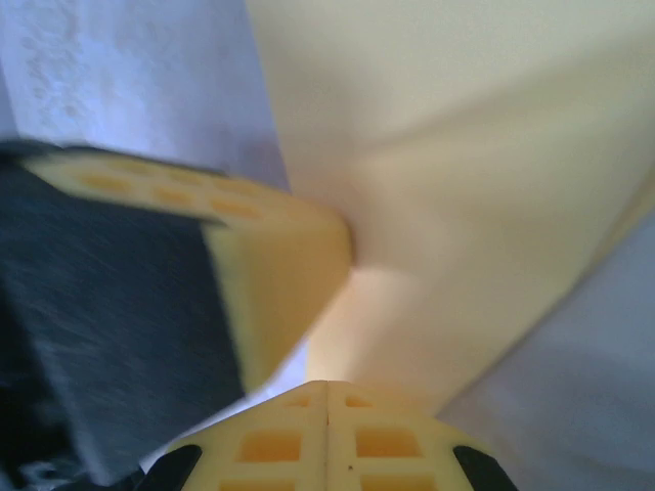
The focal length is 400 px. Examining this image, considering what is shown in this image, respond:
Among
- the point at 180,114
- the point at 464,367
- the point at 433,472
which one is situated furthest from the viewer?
the point at 180,114

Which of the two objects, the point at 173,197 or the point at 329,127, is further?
the point at 329,127

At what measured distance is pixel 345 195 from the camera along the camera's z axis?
0.098 m

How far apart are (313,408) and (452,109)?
0.202 ft

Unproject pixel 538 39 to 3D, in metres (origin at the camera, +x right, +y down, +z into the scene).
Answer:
(0.032, -0.032, 0.061)

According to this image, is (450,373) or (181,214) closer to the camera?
(181,214)

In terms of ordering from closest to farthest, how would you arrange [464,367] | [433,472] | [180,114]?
[433,472]
[464,367]
[180,114]

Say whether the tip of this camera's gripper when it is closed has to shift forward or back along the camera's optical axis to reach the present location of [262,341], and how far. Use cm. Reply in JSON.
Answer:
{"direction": "back", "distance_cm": 2.3}

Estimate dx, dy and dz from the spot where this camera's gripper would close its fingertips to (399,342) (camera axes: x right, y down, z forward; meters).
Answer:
(0.016, -0.014, 0.001)

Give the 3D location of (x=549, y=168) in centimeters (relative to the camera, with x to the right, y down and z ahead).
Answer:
(3.5, -1.3, 6.4)

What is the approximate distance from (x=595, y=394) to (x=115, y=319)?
0.076 m

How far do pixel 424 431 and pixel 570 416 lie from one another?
1.02 inches

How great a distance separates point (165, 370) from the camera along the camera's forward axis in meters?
0.062

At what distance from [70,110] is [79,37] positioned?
0.063 meters

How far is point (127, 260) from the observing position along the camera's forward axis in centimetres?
5.8

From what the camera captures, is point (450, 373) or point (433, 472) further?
point (450, 373)

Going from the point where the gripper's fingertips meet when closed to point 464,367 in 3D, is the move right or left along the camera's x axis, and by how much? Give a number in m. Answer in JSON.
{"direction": "right", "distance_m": 0.028}

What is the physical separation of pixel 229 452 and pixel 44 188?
0.163 feet

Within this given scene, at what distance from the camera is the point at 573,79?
2.31 inches

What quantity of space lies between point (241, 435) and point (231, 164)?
0.089 m

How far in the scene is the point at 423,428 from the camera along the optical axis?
6.9 centimetres

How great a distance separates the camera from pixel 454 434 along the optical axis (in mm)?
66

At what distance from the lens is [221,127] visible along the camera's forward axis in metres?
0.132

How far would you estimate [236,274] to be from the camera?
64 mm

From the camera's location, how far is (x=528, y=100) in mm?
64

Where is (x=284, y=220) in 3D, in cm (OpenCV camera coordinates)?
(-0.9, -0.6, 7.9)

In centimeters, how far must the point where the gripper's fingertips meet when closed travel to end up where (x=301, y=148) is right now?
6.4
